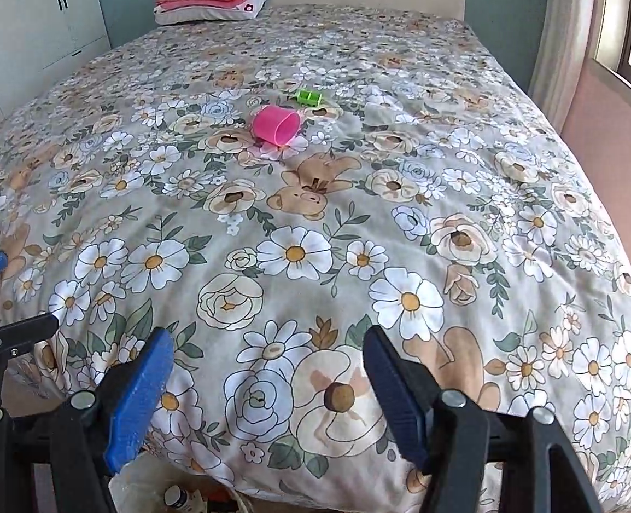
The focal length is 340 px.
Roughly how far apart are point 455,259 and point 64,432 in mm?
384

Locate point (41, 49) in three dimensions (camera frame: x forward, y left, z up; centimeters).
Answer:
(138.9, 182.6, 145.5)

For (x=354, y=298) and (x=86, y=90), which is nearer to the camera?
(x=354, y=298)

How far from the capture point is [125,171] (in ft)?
1.60

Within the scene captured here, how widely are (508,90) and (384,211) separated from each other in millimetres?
769

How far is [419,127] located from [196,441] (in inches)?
23.47

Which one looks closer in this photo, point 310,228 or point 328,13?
point 310,228

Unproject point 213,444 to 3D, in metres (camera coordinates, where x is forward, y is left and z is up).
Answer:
(0.254, 0.084, -0.168)

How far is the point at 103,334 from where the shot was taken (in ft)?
0.95

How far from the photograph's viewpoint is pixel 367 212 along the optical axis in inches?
16.04

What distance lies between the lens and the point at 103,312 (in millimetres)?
298

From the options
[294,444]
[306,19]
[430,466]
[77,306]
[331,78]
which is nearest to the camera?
[430,466]

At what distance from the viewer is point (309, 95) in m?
0.61

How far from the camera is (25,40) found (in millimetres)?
1228

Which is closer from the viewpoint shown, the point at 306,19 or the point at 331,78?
the point at 331,78

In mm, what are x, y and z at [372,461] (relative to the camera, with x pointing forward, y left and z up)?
(234, -52, -165)

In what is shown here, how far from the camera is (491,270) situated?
1.174 feet

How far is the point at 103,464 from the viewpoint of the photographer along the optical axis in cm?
5.9

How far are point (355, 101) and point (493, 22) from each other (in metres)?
1.69

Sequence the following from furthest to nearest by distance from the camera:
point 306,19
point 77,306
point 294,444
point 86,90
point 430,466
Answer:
point 306,19 → point 86,90 → point 77,306 → point 294,444 → point 430,466

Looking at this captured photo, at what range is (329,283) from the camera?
33.0 centimetres

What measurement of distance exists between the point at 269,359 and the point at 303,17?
66.75 inches

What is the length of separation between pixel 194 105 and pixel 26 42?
2.05 metres
